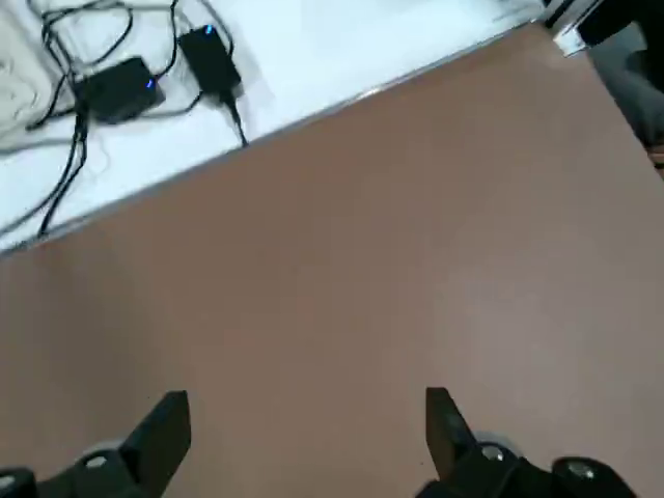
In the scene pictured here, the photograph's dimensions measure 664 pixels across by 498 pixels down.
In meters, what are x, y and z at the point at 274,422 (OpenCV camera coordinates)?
(-0.069, 0.201, 0.467)

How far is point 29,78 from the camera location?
0.478m

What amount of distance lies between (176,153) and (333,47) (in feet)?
0.806

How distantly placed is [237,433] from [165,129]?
377 millimetres

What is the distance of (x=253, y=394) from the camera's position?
0.470 metres

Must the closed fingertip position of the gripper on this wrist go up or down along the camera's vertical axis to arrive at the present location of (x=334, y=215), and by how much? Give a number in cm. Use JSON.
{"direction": "up", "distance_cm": 9.9}

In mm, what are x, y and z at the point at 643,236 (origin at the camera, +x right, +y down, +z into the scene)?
(411, -20, 527)

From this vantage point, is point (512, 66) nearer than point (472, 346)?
No

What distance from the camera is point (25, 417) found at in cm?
45.0

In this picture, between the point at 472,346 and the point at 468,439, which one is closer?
the point at 468,439

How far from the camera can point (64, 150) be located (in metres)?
0.483

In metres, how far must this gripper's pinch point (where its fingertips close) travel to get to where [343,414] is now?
0.348

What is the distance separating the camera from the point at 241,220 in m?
0.494

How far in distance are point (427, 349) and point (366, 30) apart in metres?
0.423

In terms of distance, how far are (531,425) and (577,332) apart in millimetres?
130

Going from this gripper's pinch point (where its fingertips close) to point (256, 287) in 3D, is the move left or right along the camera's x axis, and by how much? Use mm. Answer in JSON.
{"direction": "left", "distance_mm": 84}

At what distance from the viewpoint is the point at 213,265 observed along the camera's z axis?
1.592 feet

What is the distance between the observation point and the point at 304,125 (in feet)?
1.681

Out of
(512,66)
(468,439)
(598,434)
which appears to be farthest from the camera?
(512,66)

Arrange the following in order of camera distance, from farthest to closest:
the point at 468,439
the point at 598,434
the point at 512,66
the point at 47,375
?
the point at 512,66
the point at 598,434
the point at 47,375
the point at 468,439

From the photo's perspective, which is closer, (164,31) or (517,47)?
(164,31)

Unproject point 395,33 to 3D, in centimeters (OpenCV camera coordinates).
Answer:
(8.4, -29.2, 53.6)

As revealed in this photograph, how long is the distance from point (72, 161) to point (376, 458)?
508 millimetres

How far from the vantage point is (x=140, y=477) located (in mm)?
105

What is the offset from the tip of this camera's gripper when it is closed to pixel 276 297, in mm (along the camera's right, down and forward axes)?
(-60, 1, 330)

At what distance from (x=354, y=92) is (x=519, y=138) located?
0.747 feet

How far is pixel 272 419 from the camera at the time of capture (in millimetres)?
468
